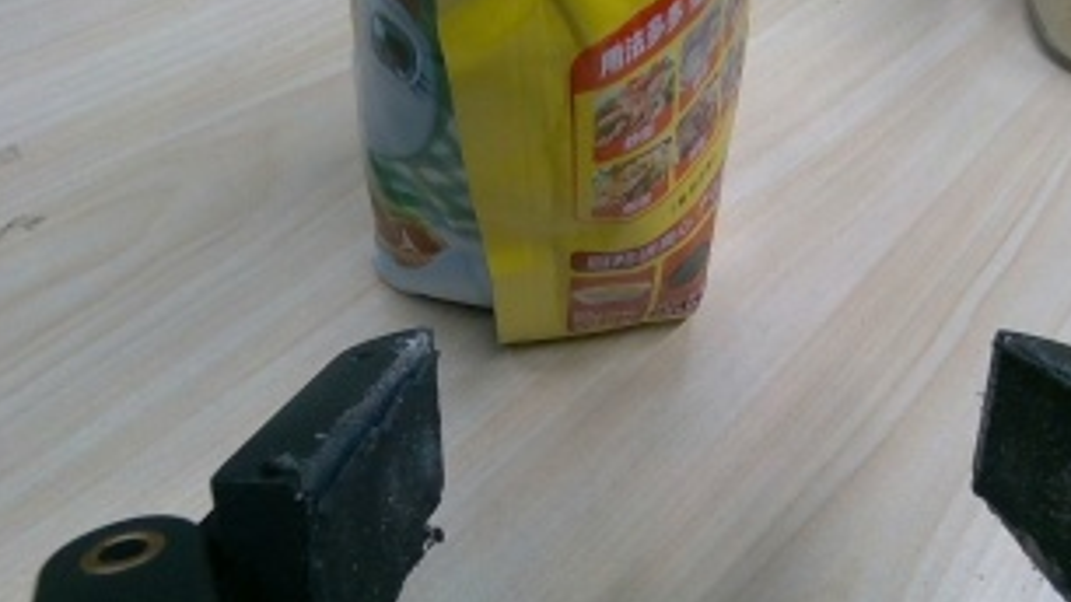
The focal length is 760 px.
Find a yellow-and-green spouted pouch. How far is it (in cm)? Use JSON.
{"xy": [579, 103], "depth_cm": 10.9}
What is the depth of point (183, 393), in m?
0.161
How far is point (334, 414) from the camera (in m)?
0.075
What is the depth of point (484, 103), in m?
0.109
